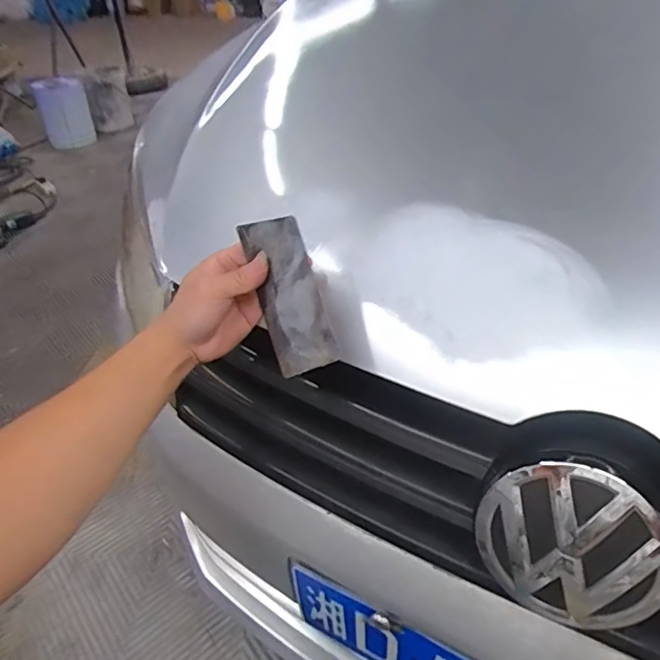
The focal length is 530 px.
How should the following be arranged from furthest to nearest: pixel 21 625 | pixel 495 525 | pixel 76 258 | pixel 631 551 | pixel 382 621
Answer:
pixel 76 258, pixel 21 625, pixel 382 621, pixel 495 525, pixel 631 551

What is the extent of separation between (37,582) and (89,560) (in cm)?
9.3

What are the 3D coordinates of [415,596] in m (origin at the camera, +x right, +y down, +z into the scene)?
(0.074, 0.230, 0.454)

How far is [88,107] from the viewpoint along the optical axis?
253.4 centimetres

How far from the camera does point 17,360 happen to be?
1.509m

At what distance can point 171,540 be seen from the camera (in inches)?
42.55

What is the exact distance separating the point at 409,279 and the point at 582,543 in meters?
0.228

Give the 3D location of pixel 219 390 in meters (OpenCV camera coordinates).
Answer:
(-0.111, 0.061, 0.530)

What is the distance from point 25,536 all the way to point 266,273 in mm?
245

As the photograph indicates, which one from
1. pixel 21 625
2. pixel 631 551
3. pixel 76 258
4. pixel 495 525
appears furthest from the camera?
pixel 76 258

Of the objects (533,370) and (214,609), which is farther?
(214,609)

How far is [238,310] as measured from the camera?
0.451m

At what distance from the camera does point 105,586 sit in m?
1.008

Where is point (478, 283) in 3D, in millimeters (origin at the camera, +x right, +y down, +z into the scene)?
(114, -35, 402)

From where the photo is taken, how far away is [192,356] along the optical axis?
1.452 feet

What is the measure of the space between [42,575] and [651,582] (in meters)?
1.051

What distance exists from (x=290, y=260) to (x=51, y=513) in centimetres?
24.2

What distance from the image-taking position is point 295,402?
0.522 m

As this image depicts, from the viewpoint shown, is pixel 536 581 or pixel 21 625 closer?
pixel 536 581

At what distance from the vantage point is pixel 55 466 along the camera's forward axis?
362 mm

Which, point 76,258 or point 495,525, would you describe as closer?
point 495,525

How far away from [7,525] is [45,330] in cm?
170.6

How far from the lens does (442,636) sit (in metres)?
0.448
